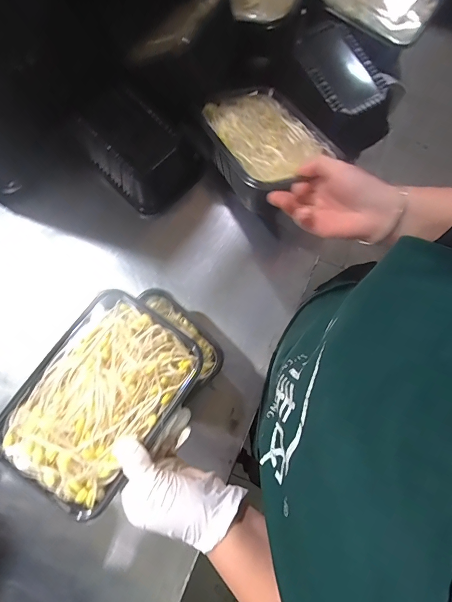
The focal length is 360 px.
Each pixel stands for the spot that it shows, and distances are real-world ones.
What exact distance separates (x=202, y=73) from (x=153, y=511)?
0.493 meters

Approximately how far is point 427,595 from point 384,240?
0.897 feet

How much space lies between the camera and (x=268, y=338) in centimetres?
47.1

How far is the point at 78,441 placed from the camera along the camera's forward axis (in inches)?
12.51

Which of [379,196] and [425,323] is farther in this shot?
[379,196]

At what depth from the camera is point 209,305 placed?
48.3 cm

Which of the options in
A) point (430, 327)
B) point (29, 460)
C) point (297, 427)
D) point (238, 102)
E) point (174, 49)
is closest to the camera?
point (430, 327)

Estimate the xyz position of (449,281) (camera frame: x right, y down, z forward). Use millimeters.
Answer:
(140, -12, 223)

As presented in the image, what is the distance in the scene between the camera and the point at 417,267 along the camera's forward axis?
24.6 centimetres

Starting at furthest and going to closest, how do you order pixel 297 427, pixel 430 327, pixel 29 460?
pixel 29 460 > pixel 297 427 > pixel 430 327

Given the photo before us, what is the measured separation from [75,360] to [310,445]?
21.6 cm

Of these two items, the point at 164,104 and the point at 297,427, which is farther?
the point at 164,104

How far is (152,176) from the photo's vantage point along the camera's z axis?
0.471m

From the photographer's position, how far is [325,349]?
0.267m

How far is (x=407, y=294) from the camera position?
0.243 meters

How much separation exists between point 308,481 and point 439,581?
0.275ft

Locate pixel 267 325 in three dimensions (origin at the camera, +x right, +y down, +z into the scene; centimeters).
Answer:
(5.4, 3.2, 47.0)

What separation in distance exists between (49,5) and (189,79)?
0.542 feet

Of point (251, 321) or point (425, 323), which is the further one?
point (251, 321)

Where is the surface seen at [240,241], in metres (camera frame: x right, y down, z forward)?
(0.019, -0.082, 0.489)

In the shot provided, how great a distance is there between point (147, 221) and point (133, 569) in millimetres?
433

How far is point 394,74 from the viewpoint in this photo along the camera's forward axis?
1.807 ft

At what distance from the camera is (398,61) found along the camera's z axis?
1.706 feet
